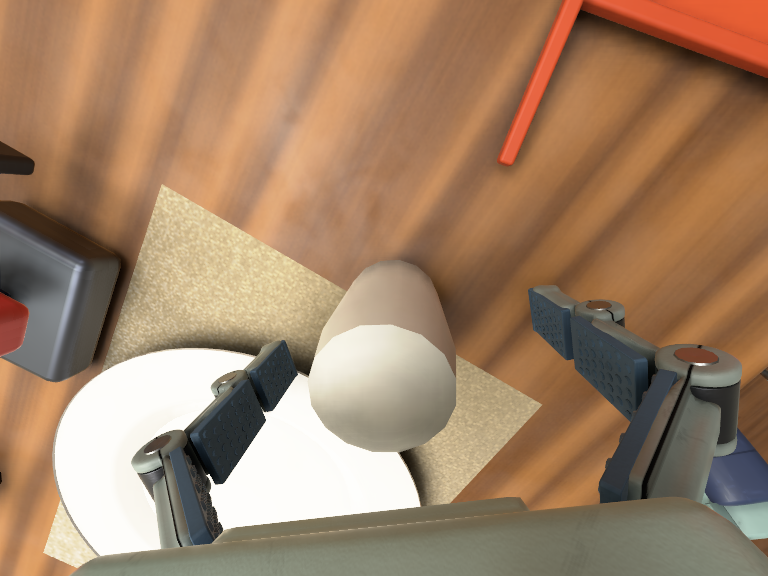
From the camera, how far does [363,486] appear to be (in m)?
0.223

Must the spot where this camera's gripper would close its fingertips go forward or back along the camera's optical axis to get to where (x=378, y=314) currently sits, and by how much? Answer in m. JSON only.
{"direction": "back", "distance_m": 0.064}

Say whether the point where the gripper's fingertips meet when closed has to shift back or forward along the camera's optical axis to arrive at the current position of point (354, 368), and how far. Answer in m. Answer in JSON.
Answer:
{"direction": "back", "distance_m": 0.070}

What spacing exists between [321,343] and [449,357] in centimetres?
4.7

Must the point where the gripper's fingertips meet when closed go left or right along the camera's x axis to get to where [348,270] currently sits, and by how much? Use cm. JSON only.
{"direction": "left", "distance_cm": 3.5}

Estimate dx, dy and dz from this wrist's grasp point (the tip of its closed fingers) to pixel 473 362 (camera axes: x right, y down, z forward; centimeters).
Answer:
(5.1, 2.5, 3.7)

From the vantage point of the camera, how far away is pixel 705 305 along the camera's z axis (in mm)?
182

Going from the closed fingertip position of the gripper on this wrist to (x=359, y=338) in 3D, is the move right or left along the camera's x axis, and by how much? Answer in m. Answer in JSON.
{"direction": "left", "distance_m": 0.020}

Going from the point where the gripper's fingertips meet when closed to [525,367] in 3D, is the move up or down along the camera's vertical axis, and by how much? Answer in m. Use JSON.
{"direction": "down", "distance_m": 0.028}

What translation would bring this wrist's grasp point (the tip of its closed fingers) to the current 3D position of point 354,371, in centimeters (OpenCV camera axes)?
(-2.1, 0.1, -7.0)

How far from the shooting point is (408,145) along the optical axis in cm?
16.8

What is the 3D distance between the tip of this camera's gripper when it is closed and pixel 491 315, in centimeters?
6.5

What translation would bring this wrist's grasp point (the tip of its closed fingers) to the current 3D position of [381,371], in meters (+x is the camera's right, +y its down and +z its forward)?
(-0.012, 0.001, -0.071)

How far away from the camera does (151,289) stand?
207mm

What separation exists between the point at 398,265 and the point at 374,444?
0.096 metres

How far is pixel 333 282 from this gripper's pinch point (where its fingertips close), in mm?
61

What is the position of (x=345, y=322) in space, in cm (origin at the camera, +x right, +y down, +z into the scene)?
(-1.4, 1.2, 10.6)

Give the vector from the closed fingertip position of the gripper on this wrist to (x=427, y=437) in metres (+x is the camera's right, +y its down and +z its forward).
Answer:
(0.004, 0.028, -0.061)

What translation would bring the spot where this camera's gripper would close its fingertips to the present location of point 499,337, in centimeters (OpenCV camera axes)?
(6.6, 0.7, 3.0)
